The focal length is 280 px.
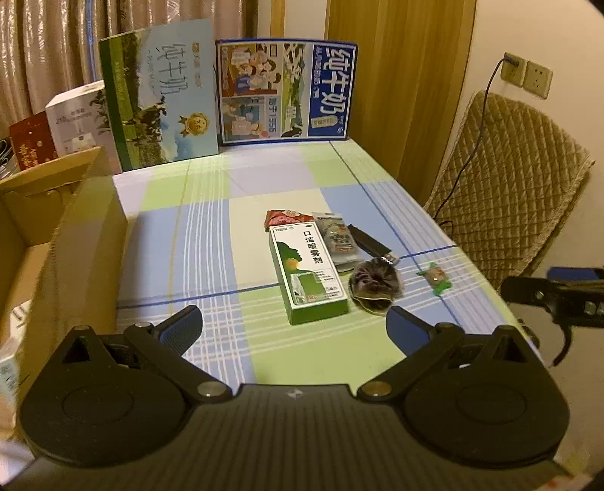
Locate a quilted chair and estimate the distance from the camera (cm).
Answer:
(506, 181), 59.3 cm

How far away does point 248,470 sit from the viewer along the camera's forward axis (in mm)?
37

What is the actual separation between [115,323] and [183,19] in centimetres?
132.9

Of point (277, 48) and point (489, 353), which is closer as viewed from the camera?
point (489, 353)

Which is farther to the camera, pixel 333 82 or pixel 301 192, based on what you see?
pixel 333 82

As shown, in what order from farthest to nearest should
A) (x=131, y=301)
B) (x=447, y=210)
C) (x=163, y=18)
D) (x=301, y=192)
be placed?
(x=163, y=18)
(x=447, y=210)
(x=301, y=192)
(x=131, y=301)

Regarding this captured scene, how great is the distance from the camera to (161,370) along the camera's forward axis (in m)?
0.07

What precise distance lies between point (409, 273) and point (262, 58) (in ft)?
1.49

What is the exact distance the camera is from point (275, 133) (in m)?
0.57

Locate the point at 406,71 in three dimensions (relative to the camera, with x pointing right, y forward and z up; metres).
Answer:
(0.307, 0.634, 0.460)

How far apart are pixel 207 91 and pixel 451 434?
1.759ft

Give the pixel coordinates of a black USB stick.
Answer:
(372,242)

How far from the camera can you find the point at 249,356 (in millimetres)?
242

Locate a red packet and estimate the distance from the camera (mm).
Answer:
(283, 217), 365 mm

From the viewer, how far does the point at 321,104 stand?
54.3 centimetres

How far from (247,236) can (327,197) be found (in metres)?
0.15

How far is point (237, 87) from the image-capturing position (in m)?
0.48

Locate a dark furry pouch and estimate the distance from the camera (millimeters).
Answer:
(374,285), 267 millimeters

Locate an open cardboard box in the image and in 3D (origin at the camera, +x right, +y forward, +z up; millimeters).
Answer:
[57, 234], at (-178, 155, 3)

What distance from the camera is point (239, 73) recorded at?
1.523ft

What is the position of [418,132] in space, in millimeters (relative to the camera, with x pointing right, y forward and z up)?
(391, 785, 338)

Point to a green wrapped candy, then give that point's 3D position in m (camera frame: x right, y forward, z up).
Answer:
(435, 278), at (0.168, 0.304, -0.047)

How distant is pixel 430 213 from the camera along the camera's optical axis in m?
0.86
